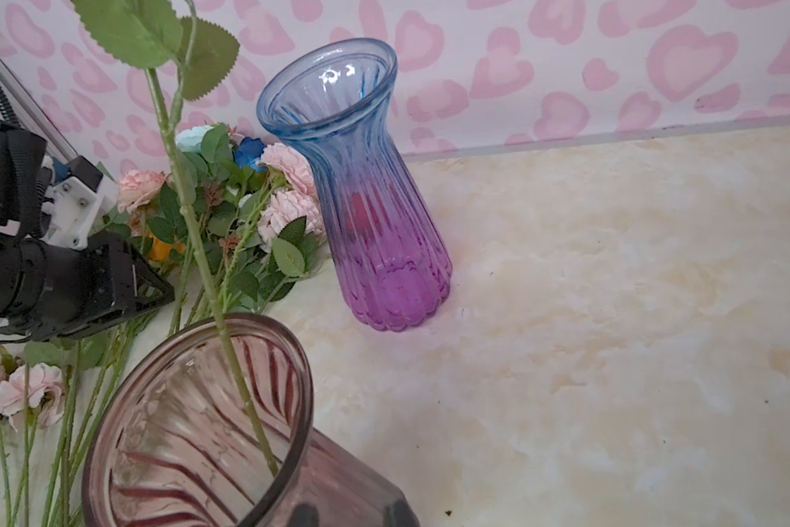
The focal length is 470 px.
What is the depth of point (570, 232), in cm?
44.8
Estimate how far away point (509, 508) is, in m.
0.321
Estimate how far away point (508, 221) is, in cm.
48.2
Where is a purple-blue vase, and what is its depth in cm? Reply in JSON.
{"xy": [330, 137], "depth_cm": 29.5}
